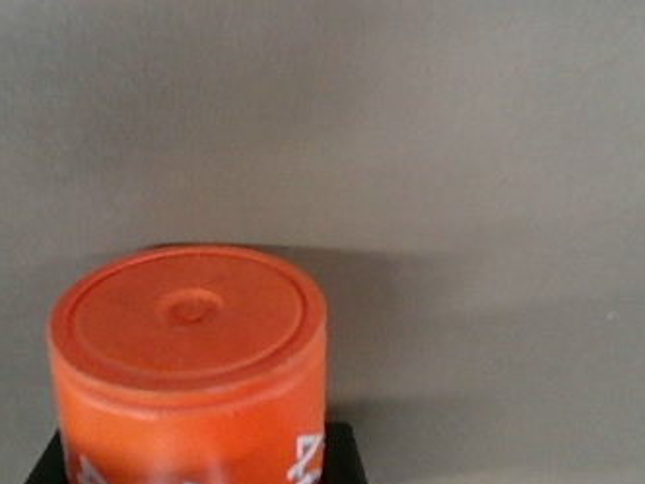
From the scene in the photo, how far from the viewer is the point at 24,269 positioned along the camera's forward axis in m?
0.145

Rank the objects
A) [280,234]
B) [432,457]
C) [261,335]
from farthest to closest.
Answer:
[432,457] > [280,234] > [261,335]

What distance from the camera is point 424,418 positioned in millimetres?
161

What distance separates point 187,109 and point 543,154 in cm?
6.3

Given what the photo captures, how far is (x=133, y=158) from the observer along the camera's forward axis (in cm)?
13.4

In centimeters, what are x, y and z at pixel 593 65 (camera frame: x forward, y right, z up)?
(12.8, 4.5, 3.0)

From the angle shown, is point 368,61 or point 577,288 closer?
point 368,61

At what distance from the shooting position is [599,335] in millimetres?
152

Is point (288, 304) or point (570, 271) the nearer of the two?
point (288, 304)

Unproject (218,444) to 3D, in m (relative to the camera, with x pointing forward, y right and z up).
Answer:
(0.110, -0.015, -0.029)

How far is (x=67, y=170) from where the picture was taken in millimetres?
135

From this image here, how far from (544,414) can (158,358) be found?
3.39 inches

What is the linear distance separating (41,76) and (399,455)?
0.106 meters

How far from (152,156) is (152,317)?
3.1cm

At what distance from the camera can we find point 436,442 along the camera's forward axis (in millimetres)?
163

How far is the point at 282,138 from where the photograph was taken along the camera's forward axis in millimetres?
133

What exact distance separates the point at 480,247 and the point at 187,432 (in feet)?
0.214

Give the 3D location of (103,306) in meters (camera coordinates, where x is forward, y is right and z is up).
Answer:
(0.123, -0.036, -0.011)

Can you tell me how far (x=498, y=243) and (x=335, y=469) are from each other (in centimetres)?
5.1

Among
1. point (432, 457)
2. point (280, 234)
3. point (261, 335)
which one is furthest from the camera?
point (432, 457)

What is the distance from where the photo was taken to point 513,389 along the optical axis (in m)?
0.158

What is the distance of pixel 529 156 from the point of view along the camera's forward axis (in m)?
0.135

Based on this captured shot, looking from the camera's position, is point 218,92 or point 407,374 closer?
point 218,92
